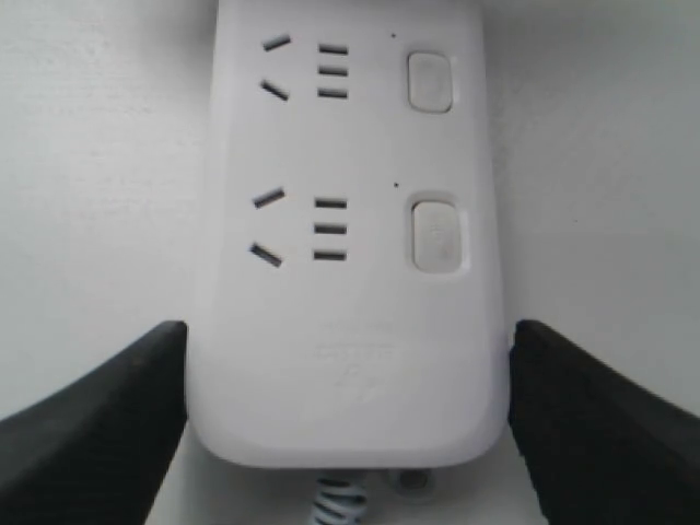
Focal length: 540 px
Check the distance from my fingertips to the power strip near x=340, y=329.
15 millimetres
